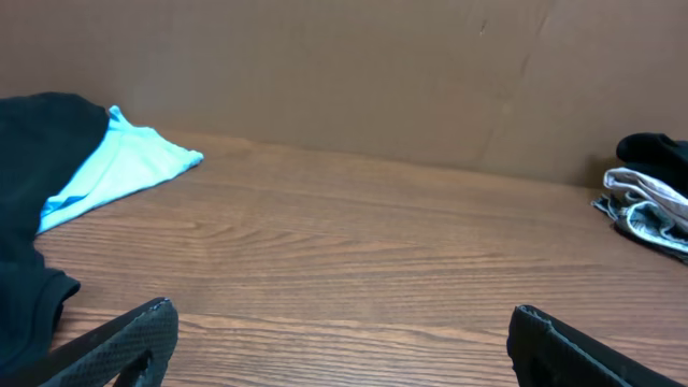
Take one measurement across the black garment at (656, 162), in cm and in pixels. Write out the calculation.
Actual size ≈ 6.7 cm
Edges: (650, 176), (668, 138)
Size in the image = sqrt((668 - 650)^2 + (176 - 138)^2) = 42 px
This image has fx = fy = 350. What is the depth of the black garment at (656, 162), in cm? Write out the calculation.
Distance = focal length * actual size / size in the image = 350 * 6.7 / 42 = 55.8 cm
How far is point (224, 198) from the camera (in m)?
0.432
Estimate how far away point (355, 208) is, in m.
0.477
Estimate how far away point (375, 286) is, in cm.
35.4
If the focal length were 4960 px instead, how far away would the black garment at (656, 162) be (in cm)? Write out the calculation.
Distance = focal length * actual size / size in the image = 4960 * 6.7 / 42 = 791.2 cm
